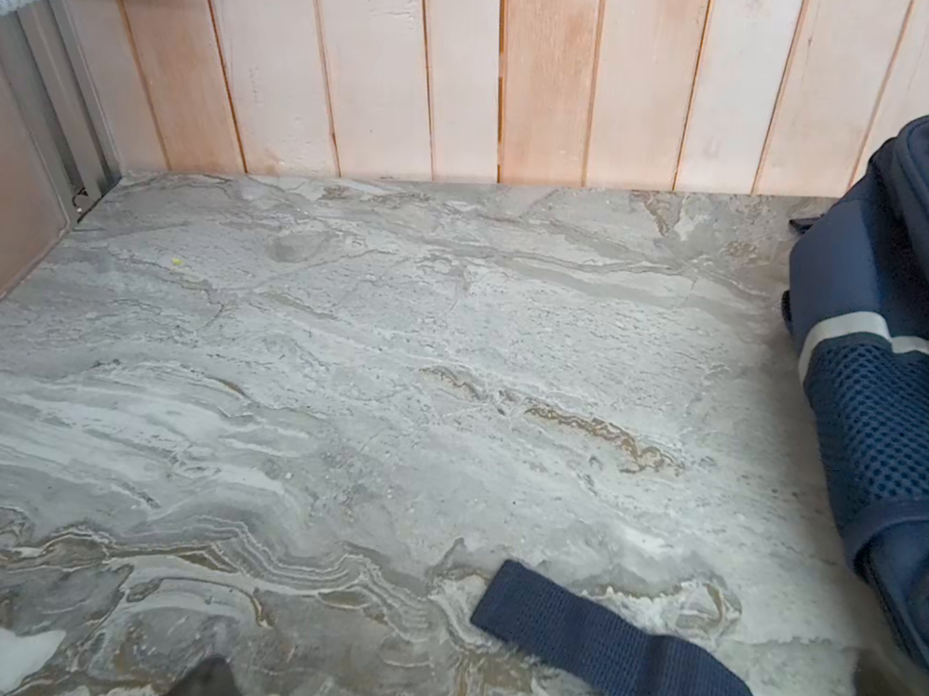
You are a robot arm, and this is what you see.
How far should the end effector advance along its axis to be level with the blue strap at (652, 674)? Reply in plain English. The fingertips would draw even with the blue strap at (652, 674) after a forward move of 2.5 inches.
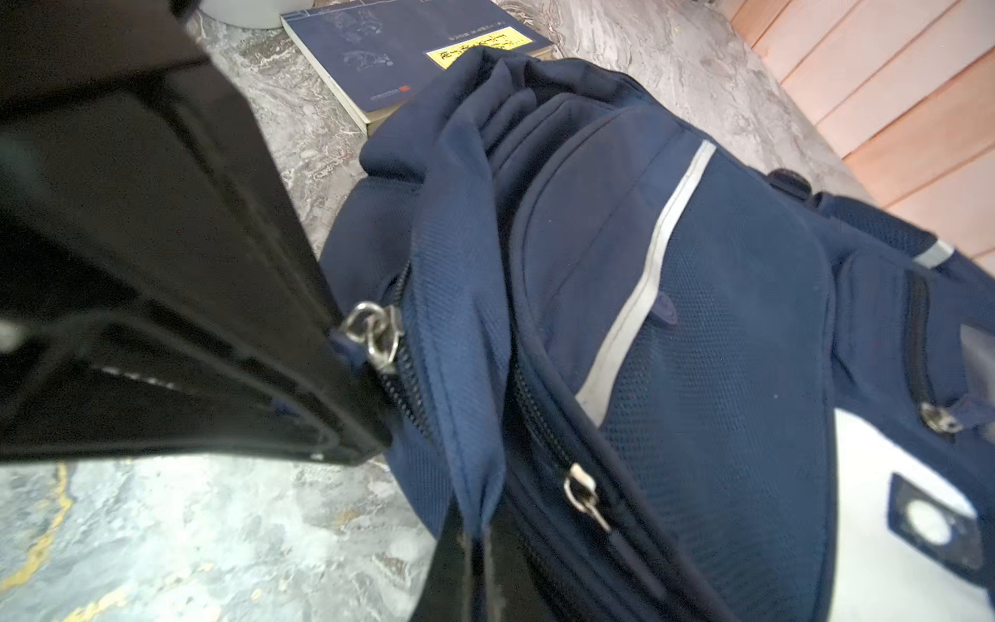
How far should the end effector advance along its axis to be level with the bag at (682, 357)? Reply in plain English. The fingertips would draw even with the bag at (682, 357) after a forward move of 2.0 inches.
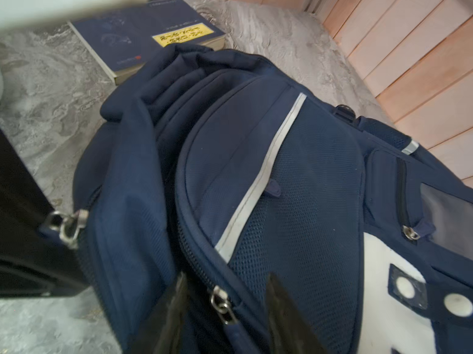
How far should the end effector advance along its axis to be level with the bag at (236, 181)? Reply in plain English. The fingertips would draw even with the bag at (236, 181) after a forward move of 1.8 inches.
